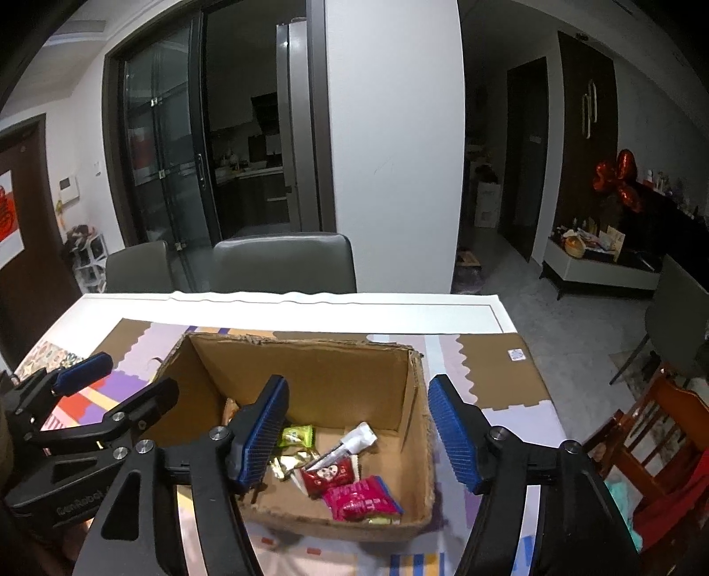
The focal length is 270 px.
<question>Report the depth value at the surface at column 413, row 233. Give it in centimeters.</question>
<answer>124.8 cm</answer>
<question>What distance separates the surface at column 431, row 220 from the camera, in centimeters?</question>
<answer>120.0 cm</answer>
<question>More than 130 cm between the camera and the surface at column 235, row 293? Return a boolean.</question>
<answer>false</answer>
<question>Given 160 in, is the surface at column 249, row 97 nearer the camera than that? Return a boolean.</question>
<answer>true</answer>
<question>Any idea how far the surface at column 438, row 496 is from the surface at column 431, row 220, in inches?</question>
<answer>45.9 in</answer>
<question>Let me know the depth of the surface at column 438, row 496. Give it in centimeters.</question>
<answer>23.3 cm</answer>
